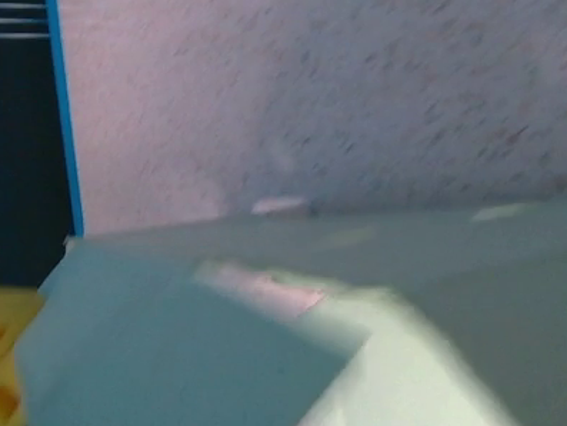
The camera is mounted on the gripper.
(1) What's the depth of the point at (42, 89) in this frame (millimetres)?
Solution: ~705 mm
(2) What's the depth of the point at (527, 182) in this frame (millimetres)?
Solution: ~180 mm
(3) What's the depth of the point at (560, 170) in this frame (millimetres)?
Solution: ~170 mm
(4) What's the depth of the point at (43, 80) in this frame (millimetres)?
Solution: ~705 mm
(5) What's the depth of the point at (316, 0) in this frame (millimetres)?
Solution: ~249 mm
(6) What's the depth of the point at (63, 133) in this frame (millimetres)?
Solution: ~715 mm
